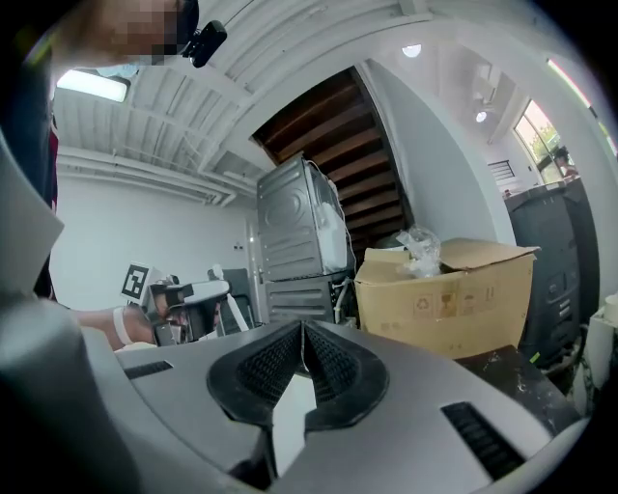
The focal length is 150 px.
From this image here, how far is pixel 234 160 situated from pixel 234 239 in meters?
1.304

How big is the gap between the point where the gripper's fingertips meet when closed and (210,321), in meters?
0.225

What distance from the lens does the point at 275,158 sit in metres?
1.610

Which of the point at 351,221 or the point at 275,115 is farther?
the point at 351,221

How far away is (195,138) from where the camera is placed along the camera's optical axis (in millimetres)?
1264

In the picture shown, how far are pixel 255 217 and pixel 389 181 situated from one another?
2.518 meters

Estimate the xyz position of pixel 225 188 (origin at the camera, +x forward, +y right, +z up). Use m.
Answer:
(1.998, -1.294, 0.900)

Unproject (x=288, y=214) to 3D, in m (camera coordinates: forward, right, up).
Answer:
(0.937, -0.136, 0.209)

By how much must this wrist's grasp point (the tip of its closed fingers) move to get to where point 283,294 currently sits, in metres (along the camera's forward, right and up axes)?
(0.803, -0.158, -0.260)

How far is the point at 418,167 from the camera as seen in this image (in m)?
1.051

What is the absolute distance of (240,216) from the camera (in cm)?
264.6

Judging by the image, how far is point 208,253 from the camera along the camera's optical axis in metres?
1.974

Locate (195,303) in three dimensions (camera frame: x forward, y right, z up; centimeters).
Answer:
(19.0, -18.1, -9.1)

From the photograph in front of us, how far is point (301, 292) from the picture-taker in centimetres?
83.1

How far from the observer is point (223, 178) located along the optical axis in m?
1.803

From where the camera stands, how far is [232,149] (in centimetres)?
139.1

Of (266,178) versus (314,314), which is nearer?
(314,314)

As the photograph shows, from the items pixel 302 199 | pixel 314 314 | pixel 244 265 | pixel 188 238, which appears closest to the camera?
pixel 314 314

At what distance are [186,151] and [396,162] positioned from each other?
2.803 m

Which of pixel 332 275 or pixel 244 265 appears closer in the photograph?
pixel 332 275

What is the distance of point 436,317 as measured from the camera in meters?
0.284

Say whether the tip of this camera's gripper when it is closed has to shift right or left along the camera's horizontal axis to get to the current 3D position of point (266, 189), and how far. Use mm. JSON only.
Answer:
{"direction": "left", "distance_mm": 329}

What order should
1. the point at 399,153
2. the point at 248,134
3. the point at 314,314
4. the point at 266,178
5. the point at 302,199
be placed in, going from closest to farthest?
the point at 314,314 → the point at 302,199 → the point at 266,178 → the point at 248,134 → the point at 399,153

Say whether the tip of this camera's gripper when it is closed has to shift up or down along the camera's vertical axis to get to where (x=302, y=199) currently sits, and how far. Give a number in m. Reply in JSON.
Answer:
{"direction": "up", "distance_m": 0.351}

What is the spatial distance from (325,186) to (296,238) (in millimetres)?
523

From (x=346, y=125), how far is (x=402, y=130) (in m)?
0.570

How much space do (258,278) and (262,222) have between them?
5.892 ft
